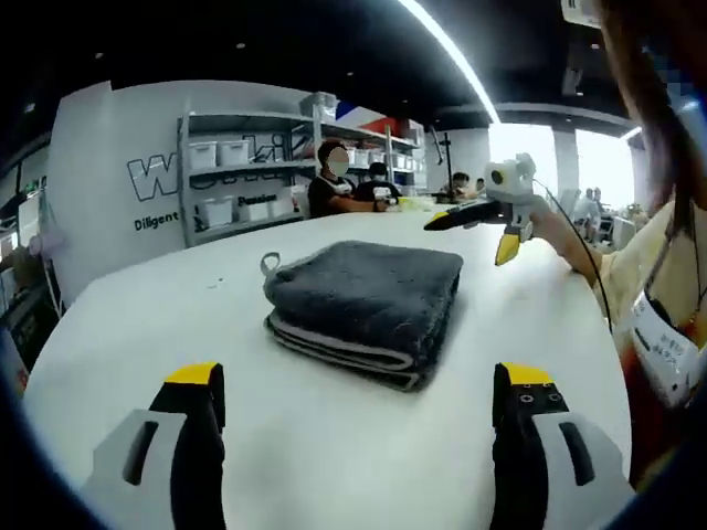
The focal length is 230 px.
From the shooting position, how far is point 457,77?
255.8cm

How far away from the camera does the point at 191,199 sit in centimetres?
198.6

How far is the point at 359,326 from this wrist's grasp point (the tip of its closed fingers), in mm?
40

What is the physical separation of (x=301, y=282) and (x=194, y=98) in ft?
9.83

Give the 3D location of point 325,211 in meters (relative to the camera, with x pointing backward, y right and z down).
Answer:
(-1.593, -0.221, -0.370)

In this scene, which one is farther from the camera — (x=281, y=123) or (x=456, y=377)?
(x=281, y=123)

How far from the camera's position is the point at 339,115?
337.2 cm

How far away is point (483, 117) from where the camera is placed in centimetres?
411.2

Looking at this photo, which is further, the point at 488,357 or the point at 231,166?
the point at 231,166

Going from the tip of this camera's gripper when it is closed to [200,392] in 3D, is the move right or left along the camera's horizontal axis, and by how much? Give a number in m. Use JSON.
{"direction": "left", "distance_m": 0.061}

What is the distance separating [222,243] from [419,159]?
4.78m

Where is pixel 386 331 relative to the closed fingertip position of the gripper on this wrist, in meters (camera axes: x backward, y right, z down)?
(-0.030, 0.022, -0.005)

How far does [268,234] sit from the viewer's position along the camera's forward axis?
87.3cm

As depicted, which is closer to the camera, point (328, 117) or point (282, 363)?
point (282, 363)

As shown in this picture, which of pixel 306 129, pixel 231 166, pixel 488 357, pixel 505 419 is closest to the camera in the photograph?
pixel 505 419

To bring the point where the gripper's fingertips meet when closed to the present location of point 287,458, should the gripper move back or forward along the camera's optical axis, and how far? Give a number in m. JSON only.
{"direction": "back", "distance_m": 0.030}

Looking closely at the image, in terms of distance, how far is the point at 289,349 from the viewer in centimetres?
20.1

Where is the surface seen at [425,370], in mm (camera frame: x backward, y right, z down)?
(-149, 49, 75)

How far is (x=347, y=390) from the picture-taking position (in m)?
0.15

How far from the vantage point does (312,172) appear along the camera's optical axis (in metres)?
3.00

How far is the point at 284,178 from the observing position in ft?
9.33

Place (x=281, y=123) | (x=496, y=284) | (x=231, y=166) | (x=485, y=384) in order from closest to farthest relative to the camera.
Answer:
(x=485, y=384) → (x=496, y=284) → (x=231, y=166) → (x=281, y=123)

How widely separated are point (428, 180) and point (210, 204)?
186.80 inches

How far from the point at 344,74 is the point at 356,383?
3.57 meters

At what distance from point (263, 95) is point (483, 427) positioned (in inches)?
135.74

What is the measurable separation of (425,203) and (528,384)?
1399mm

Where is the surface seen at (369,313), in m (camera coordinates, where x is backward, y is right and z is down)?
(-0.166, 0.009, 0.035)
